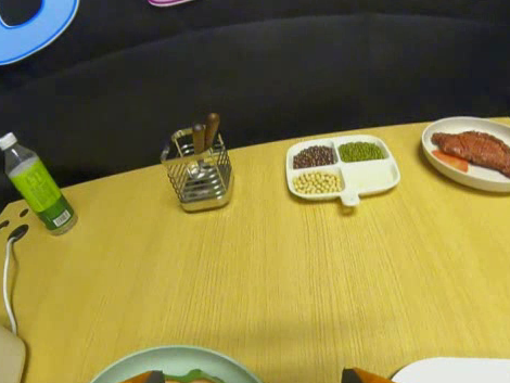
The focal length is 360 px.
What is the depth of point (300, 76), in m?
0.577
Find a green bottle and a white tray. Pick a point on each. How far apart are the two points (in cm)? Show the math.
Green bottle: at (26, 173), depth ≈ 48.2 cm
White tray: at (369, 175), depth ≈ 45.7 cm
Gap in the image plane ≈ 52.5 cm
Depth gap = 48.2 - 45.7 = 2.5 cm
Distance = √(gap in the image plane² + depth gap²) = √(52.5² + 2.5²) = 52.6 cm
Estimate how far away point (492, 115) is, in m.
0.623
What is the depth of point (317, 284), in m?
0.357
